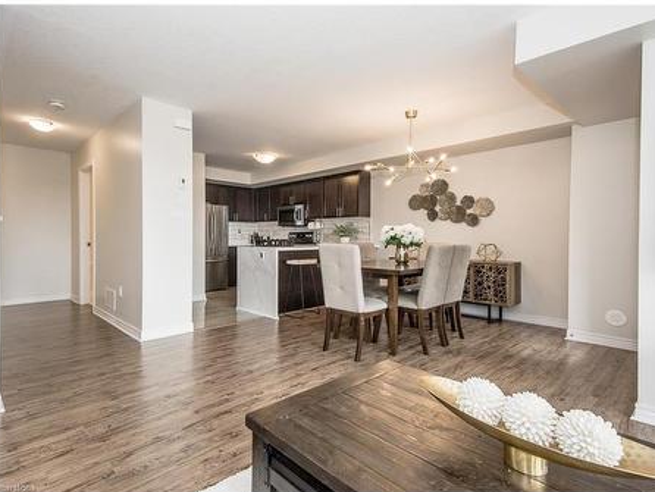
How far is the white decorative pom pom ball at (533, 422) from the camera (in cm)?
81.7
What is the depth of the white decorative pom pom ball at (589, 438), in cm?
76.0
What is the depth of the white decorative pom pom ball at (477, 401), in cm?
89.0
